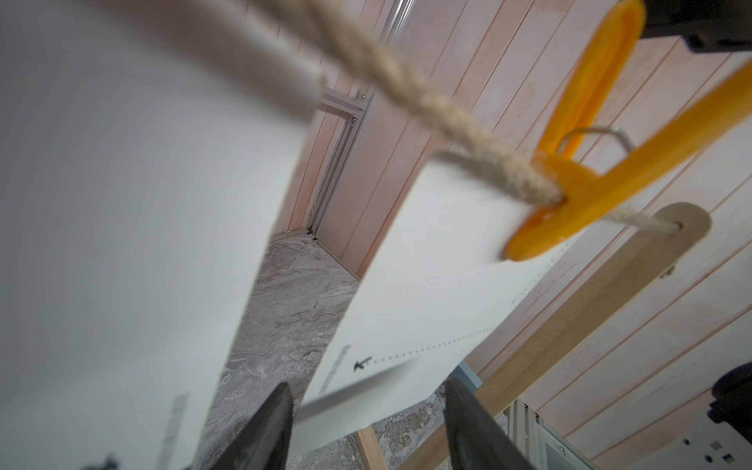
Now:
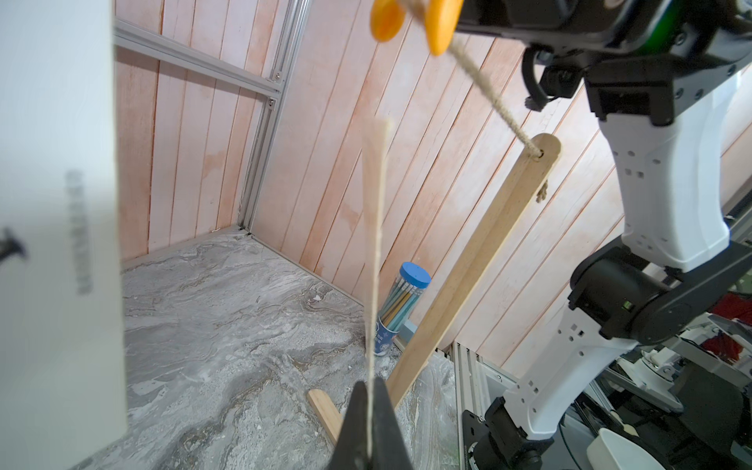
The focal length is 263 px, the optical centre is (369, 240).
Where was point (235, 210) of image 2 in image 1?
[306, 215]
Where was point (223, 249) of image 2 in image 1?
[292, 251]
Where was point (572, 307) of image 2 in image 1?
moved
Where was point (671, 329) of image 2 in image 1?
moved
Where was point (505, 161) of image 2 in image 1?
hidden
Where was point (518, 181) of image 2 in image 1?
[639, 253]
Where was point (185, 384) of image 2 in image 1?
[245, 375]
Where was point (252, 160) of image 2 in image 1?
[328, 171]
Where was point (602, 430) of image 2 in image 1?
out of view
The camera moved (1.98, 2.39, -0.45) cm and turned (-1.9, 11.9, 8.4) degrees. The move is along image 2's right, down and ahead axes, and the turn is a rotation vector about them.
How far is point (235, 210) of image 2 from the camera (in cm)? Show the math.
In image 1: (306, 215)
Lens distortion: small
With the camera's turn undone = (306, 215) rotated by (1.9, -11.9, -8.4) degrees = (240, 218)
Shift in y = 218 - 210 = 8 px, too small to triangulate
Estimated depth ~ 76.9 cm
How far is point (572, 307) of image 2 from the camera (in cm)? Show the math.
In image 1: it moved, so can't triangulate
Estimated depth ~ 35.2 cm
